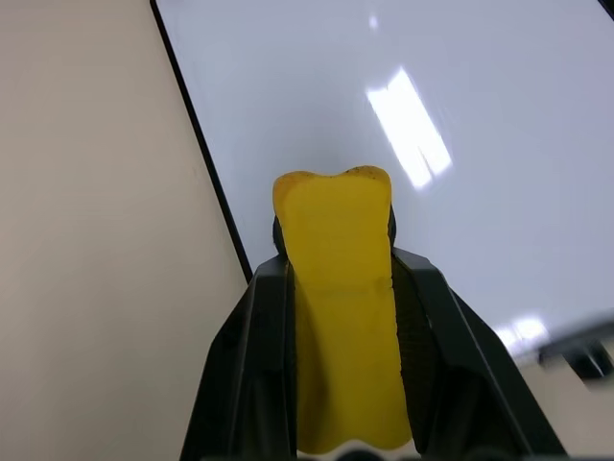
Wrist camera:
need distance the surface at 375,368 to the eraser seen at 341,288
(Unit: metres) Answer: 0.019 m.
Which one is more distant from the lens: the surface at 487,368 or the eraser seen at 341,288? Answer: The eraser seen at 341,288.
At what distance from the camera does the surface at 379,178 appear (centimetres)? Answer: 9.4 cm.
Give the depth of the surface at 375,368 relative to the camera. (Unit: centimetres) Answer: 8.2 cm.
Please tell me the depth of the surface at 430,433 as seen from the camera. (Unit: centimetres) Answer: 6.8 cm.
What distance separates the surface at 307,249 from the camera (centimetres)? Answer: 8.9 cm.
